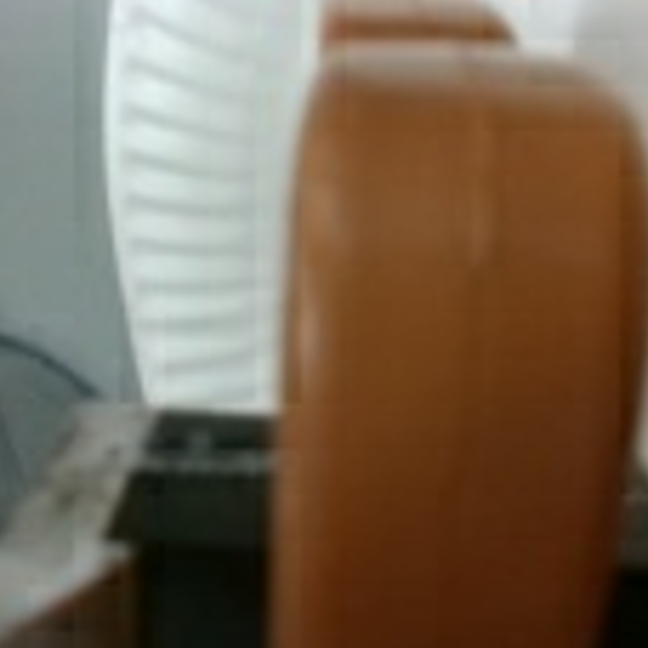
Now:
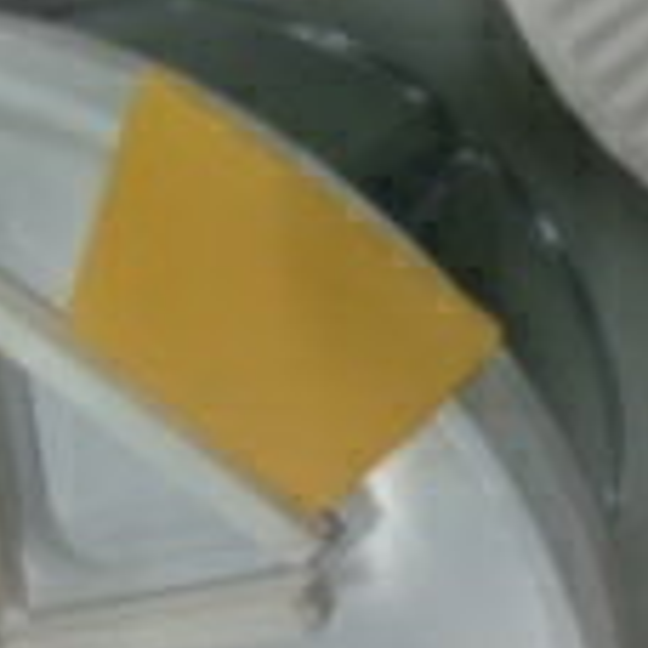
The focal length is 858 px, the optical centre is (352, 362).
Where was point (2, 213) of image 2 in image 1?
out of view
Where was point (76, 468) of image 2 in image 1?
out of view
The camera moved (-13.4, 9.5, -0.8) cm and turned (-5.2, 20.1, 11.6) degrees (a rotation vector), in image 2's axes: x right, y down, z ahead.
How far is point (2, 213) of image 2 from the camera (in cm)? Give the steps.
Match in image 1: out of view, so can't triangulate
Depth ~ 16.2 cm
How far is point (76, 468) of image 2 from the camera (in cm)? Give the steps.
Match in image 1: out of view, so can't triangulate
Depth ~ 18.9 cm
